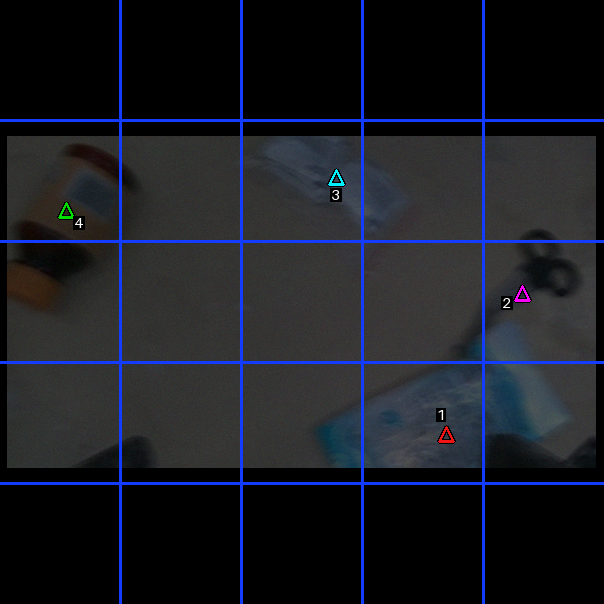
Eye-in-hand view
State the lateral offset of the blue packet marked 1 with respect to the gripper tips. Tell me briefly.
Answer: Close to 2.8 inches to the right.
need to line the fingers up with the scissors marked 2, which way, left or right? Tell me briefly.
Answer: Should be right.
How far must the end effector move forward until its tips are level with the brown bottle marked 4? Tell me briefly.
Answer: Looks like 7.5 inches.
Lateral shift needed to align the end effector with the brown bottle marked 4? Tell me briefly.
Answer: 6.2 inches to the left or so.
